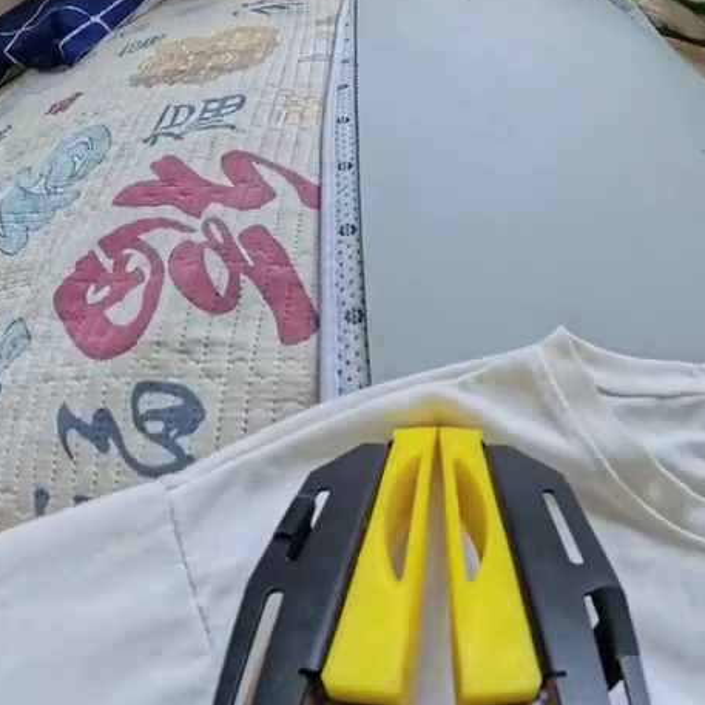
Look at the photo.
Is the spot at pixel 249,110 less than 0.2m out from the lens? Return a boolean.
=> false
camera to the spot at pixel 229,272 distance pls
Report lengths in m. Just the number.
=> 0.28
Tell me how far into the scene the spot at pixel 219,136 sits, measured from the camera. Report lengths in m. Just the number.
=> 0.37
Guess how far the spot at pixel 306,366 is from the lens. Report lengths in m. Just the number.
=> 0.24
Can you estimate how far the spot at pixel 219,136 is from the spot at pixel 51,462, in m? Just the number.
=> 0.30
